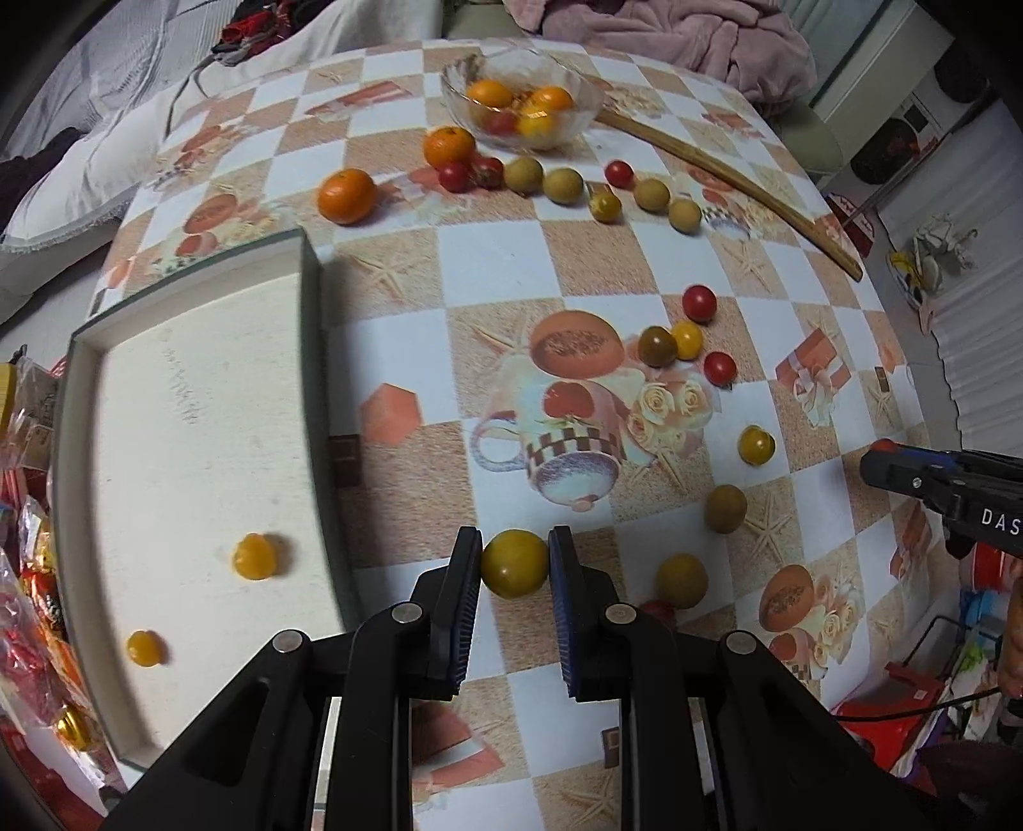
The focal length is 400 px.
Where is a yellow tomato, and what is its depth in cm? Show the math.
Pixel: (515, 563)
Edge pixels: (515, 528), (515, 598)
Size in the image = 598 − 528 = 70 px
Physical size ≈ 2.1 cm
Distance = focal length × physical size ÷ size in the image = 400 × 2.1 ÷ 70 = 12.0 cm
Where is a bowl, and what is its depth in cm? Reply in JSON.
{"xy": [522, 106], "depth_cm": 23.1}
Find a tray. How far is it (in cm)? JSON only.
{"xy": [314, 397], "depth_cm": 16.6}
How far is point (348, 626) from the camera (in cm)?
13.7
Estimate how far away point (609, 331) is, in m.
0.214
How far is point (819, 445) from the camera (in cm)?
21.9
